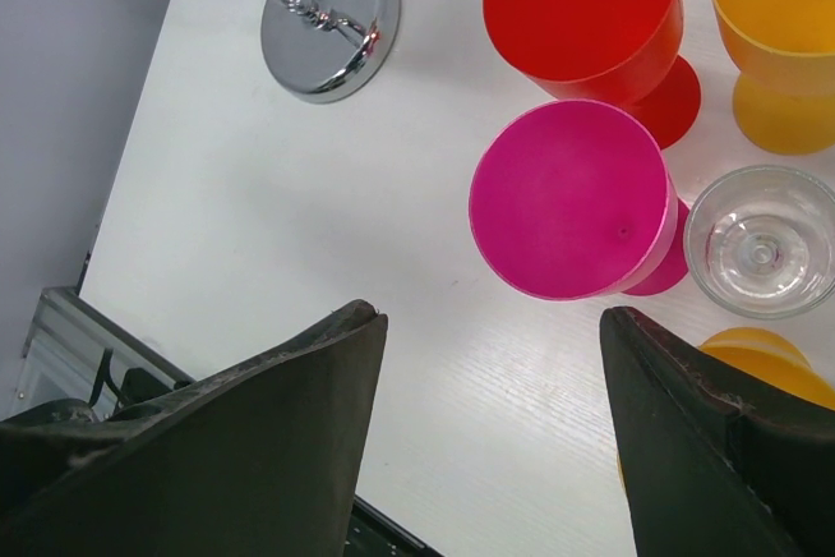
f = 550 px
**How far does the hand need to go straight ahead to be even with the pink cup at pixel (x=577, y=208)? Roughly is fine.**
The pink cup at pixel (x=577, y=208) is 5 inches ahead.

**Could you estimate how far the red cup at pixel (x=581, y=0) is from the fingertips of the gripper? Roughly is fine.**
It's 6 inches.

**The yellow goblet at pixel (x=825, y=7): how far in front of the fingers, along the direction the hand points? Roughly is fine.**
Close to 6 inches.

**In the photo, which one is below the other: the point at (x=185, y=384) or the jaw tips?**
The point at (x=185, y=384) appears below the jaw tips in the photo.

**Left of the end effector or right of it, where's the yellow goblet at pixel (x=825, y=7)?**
Right.

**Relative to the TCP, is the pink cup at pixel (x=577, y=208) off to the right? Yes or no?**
yes

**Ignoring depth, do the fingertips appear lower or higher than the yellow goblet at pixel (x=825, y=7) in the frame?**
The fingertips are lower in the frame.

